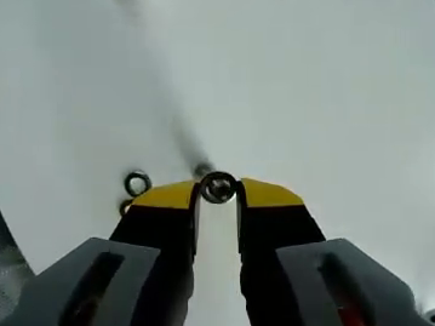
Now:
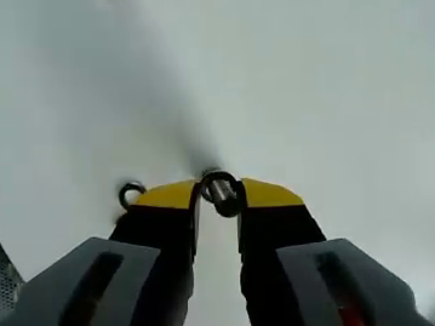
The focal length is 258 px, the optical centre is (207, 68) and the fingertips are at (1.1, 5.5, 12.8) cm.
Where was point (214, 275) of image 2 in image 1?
[211, 274]
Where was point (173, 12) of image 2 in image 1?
[182, 28]
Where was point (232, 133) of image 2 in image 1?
[226, 139]
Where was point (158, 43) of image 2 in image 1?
[167, 54]
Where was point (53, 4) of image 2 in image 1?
[72, 10]
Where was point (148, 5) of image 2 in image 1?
[160, 20]
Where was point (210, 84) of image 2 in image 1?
[210, 95]
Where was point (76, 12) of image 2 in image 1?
[94, 20]
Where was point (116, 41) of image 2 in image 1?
[130, 51]
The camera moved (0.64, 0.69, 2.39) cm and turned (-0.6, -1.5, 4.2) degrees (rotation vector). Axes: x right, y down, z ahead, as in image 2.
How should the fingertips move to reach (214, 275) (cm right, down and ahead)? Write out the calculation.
In image 1: (211, 274)
Lens distortion: too large to triangulate
Estimated depth ≈ 12.4 cm
Right of the camera ≈ 0.5 cm
Down from the camera ≈ 13.1 cm
From the fingertips = (right, down, depth) - fingertips = (0.5, 13.1, 12.4) - (1.1, 5.5, 12.8) = (-0.6, 7.6, -0.4) cm
Is that point where the fingertips would close? no
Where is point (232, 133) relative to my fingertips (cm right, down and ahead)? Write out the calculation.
In image 1: (226, 139)
Lens distortion: small
With the camera's turn undone = (226, 139) rotated by (0.6, 1.5, -4.2) degrees = (238, 134)
Parallax in x = 238 - 232 = 6 px, too small to triangulate
Estimated depth ≈ 15.1 cm
Right of the camera = (x - centre x) * depth / focal length = (232 - 207) * 15.1 / 258 = 1.5 cm
Down from the camera = (y - centre y) * depth / focal length = (133 - 68) * 15.1 / 258 = 3.8 cm
From the fingertips = (right, down, depth) - fingertips = (1.5, 3.8, 15.1) - (1.1, 5.5, 12.8) = (0.4, -1.7, 2.3) cm
Is that point where the fingertips would close? no
